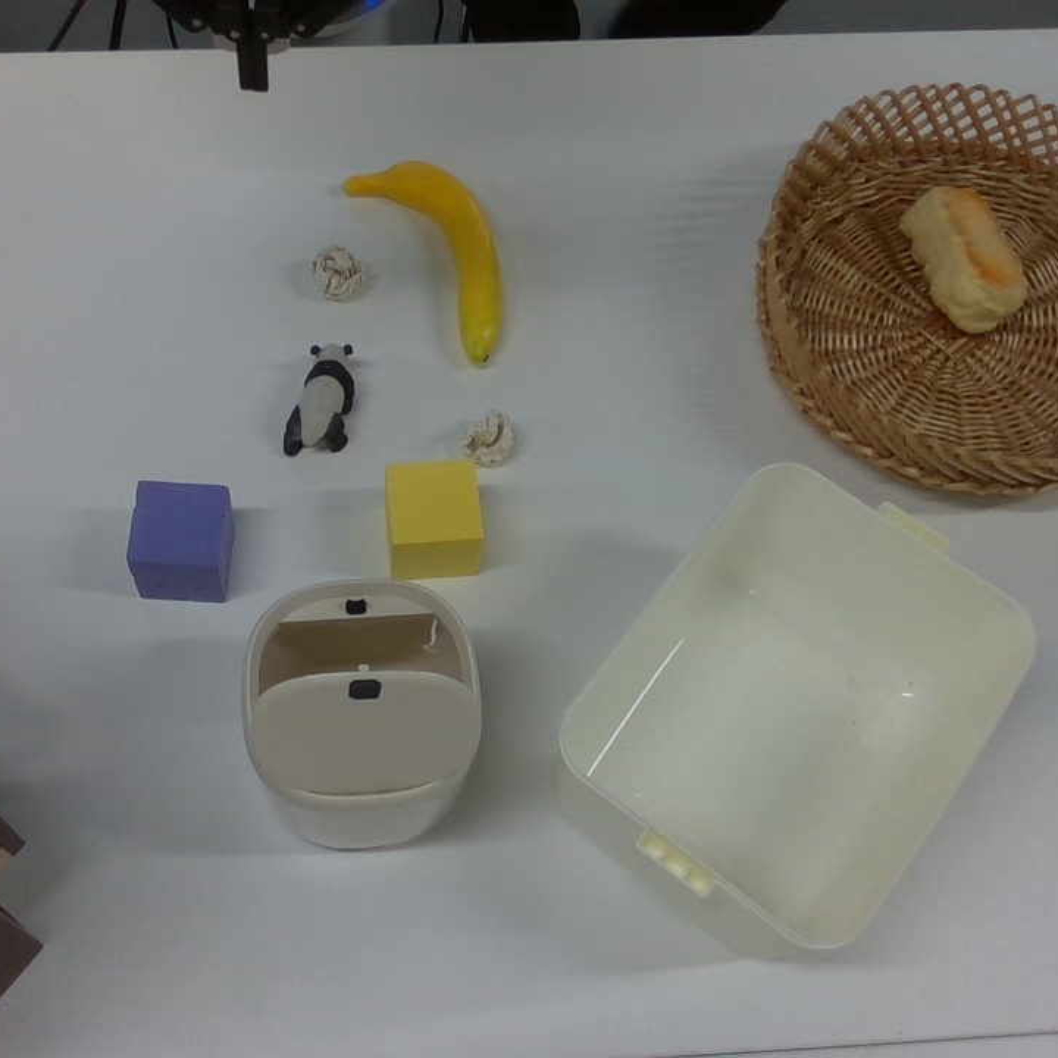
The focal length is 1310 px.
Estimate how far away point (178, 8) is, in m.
0.625
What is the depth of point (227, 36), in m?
0.642
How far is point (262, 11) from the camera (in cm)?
62.0
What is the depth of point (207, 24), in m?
0.643
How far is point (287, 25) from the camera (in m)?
0.642
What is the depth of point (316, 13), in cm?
62.8
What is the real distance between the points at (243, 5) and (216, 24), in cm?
1.7
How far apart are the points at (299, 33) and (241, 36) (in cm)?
2.9
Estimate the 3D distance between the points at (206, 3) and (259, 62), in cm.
3.9
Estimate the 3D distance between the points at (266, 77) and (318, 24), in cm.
5.3
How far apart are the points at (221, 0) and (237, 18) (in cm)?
1.8
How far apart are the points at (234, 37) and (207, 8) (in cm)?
1.8
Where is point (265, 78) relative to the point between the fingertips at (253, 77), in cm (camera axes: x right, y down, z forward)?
0.7, 0.4, -1.0
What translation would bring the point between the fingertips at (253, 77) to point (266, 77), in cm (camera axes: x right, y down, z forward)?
0.8, 0.3, -1.0
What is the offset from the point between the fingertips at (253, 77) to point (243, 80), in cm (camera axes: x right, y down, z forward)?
-0.4, 0.6, -1.4
